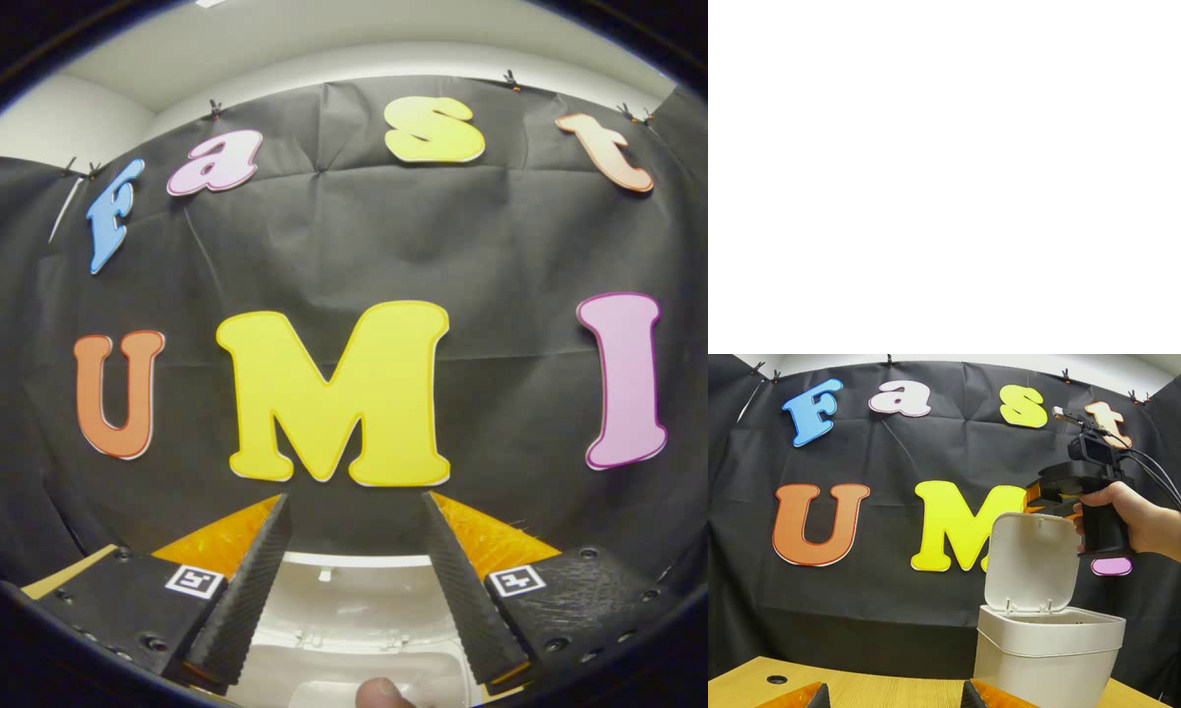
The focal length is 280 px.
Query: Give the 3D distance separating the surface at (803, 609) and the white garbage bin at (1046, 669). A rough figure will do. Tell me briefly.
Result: Straight line: 0.64 m.
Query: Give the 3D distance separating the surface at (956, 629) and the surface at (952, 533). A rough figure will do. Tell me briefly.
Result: Straight line: 0.30 m.
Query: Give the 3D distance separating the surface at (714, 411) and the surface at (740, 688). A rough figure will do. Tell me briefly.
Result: Straight line: 0.98 m.
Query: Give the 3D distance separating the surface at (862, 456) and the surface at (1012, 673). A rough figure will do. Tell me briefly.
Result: Straight line: 0.77 m.
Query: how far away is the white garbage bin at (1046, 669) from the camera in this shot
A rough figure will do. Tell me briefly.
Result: It's 0.27 m away.
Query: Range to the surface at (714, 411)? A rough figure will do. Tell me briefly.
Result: I'd say 0.63 m.
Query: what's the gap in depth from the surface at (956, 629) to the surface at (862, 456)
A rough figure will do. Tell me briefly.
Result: Just about 0.15 m.
